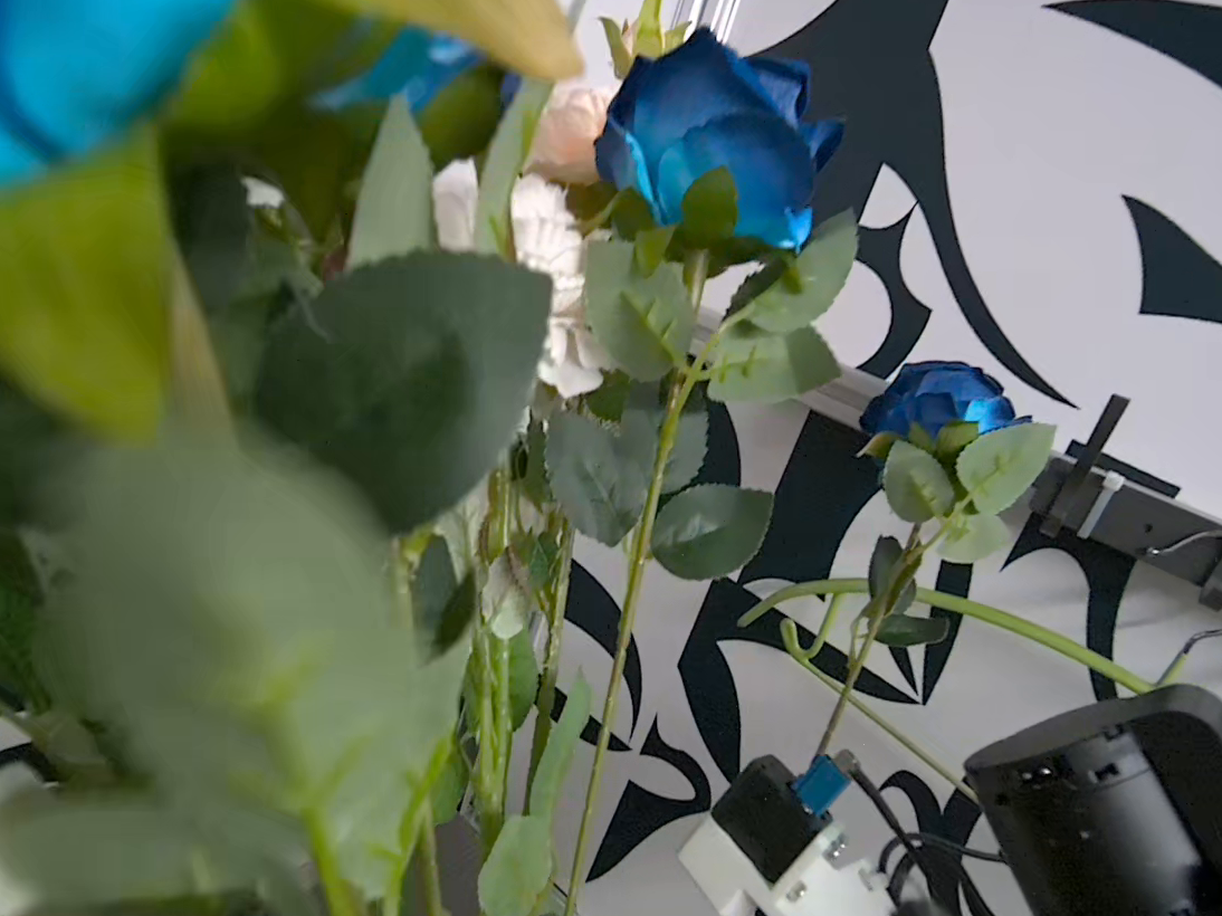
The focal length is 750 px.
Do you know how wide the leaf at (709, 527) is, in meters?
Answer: Approx. 0.034 m.
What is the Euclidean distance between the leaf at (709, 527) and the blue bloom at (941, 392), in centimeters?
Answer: Approx. 18.5 cm.
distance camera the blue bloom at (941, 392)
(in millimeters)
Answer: Approx. 358 mm.
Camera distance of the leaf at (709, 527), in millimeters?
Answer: Approx. 242 mm.
